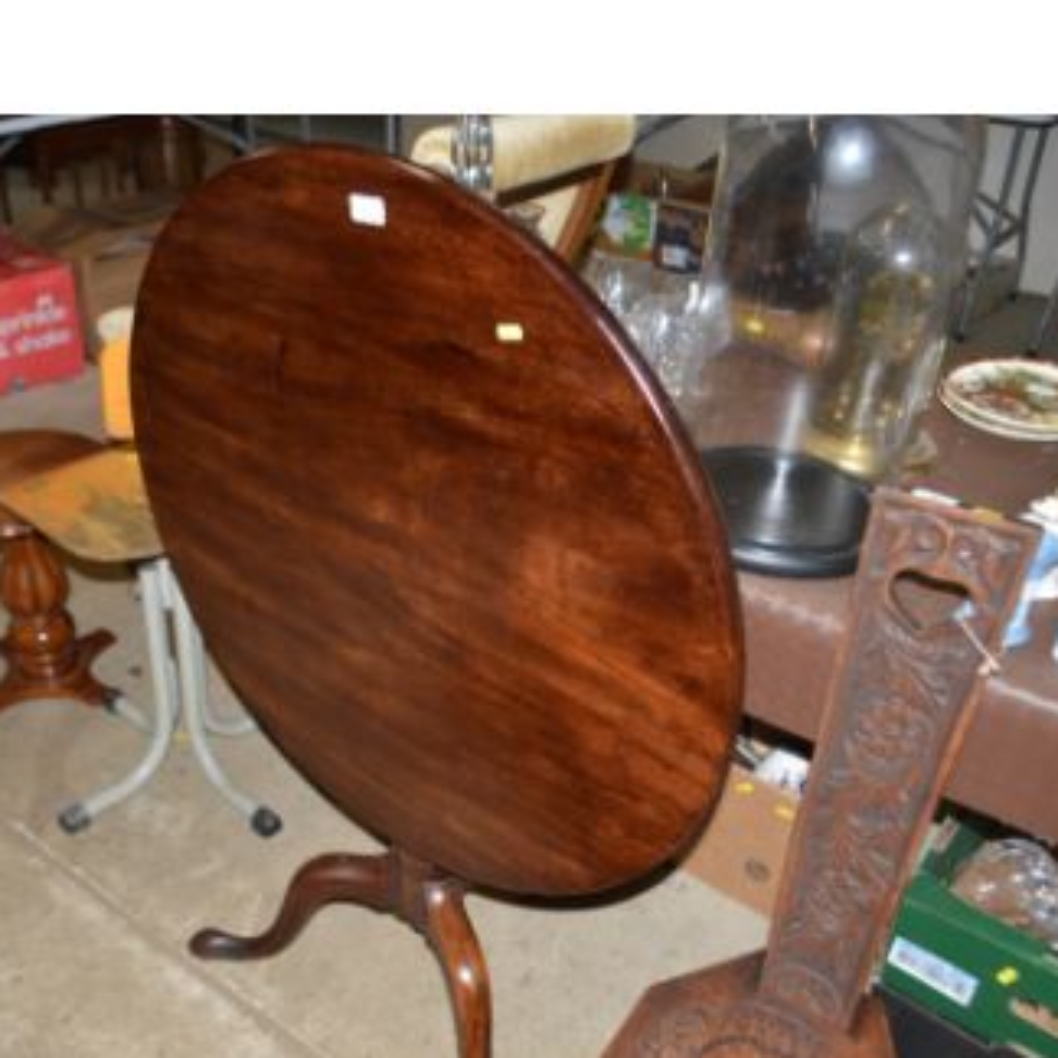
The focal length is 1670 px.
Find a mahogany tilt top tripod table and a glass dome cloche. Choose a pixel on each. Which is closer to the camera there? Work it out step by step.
Mahogany tilt top tripod table: pixel (435, 550), depth ≈ 157.1 cm
Glass dome cloche: pixel (824, 321), depth ≈ 221.2 cm
Depths: 157.1 < 221.2
Answer: mahogany tilt top tripod table
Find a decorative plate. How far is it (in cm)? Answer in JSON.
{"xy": [1026, 400], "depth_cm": 211.6}
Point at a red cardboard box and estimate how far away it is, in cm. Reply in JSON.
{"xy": [1, 311], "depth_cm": 401.4}
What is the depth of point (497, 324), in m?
1.439
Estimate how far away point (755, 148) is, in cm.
234.0
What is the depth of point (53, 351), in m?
4.175
